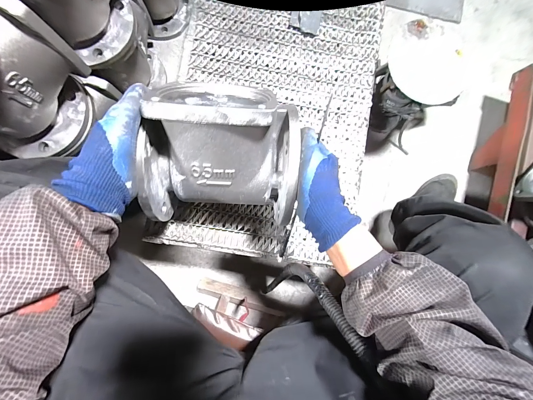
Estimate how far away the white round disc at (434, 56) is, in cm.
47.9
